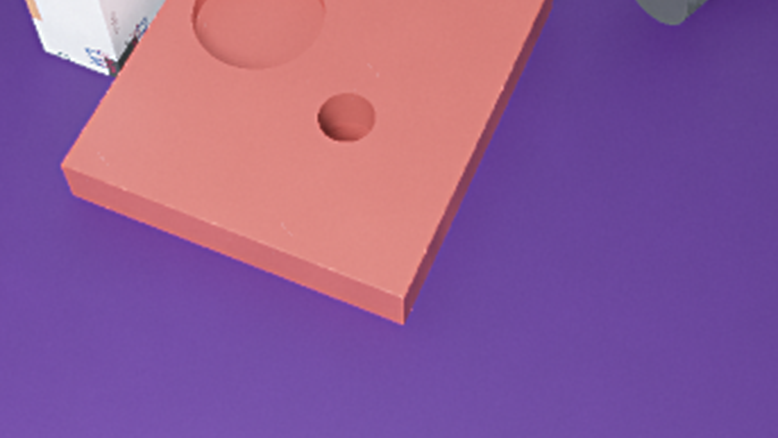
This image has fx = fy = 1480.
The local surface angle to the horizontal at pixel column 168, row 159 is 0°.
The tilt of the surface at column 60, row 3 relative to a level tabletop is 90°.
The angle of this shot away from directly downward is 28°.
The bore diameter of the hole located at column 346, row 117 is 2 cm.
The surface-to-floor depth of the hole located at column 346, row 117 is 2 cm.
